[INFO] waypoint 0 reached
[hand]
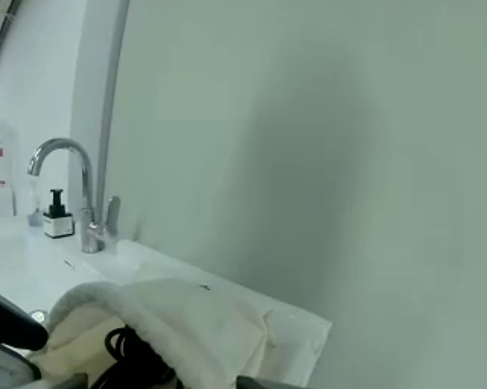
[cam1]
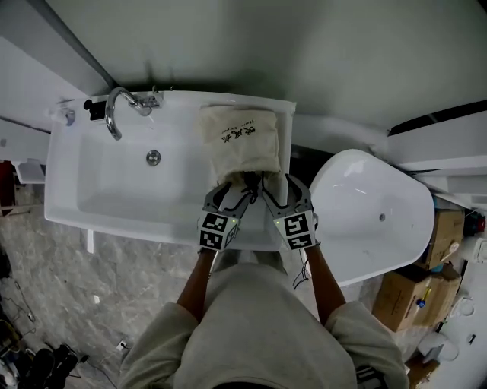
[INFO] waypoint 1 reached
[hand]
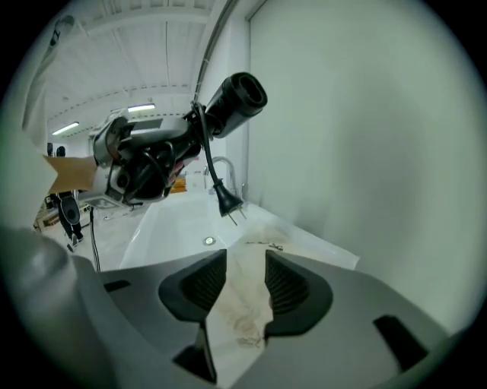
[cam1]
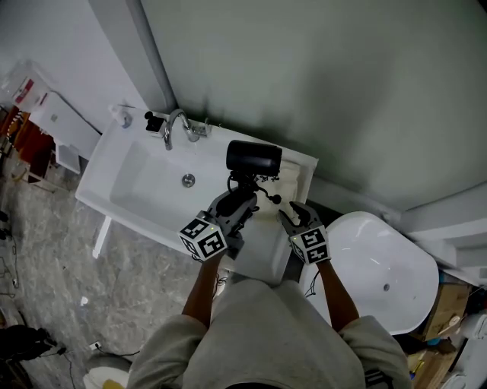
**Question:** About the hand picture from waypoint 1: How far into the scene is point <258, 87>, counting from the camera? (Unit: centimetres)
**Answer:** 12.5 cm

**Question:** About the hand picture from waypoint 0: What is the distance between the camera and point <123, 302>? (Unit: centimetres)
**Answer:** 12.9 cm

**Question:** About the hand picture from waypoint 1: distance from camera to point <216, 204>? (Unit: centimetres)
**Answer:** 66.7 cm

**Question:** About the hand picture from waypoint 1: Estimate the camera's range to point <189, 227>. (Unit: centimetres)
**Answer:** 64.4 cm

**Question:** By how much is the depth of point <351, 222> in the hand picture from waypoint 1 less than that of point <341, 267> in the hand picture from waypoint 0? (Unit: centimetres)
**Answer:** 12.9 cm

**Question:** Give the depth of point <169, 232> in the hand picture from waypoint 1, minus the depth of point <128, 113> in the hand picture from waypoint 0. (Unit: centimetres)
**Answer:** -16.4 cm

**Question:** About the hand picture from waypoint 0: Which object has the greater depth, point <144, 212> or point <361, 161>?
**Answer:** point <144, 212>

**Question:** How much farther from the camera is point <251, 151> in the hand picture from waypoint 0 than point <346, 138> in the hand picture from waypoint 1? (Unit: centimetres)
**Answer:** 24.1 cm

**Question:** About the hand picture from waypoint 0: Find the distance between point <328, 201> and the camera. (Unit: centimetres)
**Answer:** 44.3 cm

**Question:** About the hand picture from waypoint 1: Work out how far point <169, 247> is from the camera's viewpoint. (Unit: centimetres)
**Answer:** 43.1 cm

